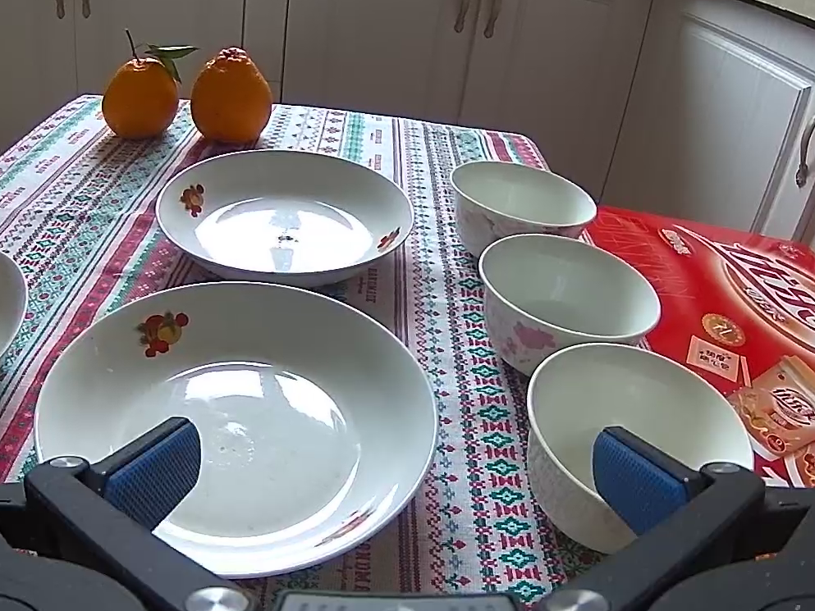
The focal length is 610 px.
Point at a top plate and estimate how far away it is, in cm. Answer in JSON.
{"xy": [289, 217], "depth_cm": 46.8}
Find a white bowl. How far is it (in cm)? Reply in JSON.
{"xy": [312, 410], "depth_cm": 30.0}
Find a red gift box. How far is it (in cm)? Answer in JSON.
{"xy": [758, 313], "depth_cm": 47.5}
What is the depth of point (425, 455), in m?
0.25
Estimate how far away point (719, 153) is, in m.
0.94
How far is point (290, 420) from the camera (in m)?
0.29
